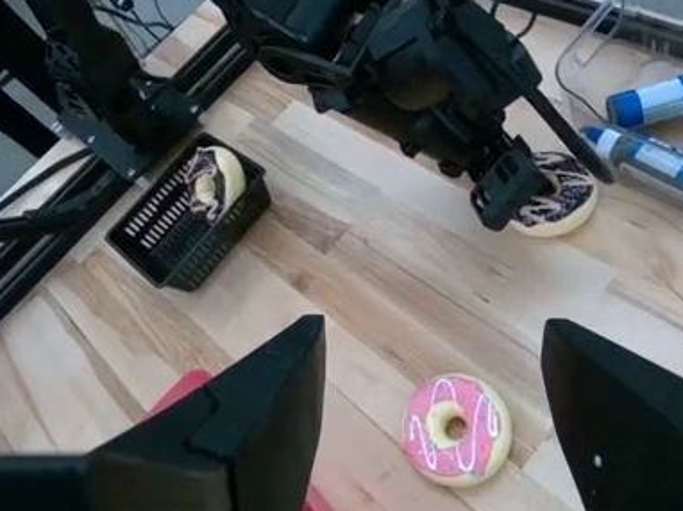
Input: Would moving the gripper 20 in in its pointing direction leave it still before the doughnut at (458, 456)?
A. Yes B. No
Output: B
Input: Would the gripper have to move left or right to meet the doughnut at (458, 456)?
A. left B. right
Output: B
